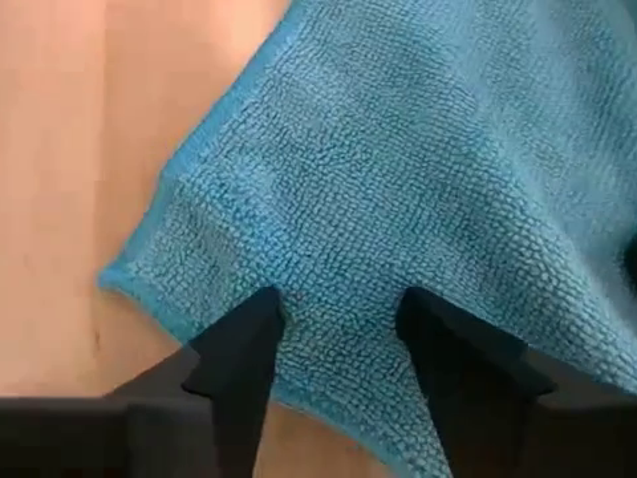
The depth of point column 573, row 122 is 11.9 centimeters.
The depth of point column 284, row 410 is 10.2 centimeters.
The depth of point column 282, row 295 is 10.6 centimeters.
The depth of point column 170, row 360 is 6.8 centimeters.
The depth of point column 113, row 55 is 12.3 centimeters.
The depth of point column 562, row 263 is 10.4 centimeters.
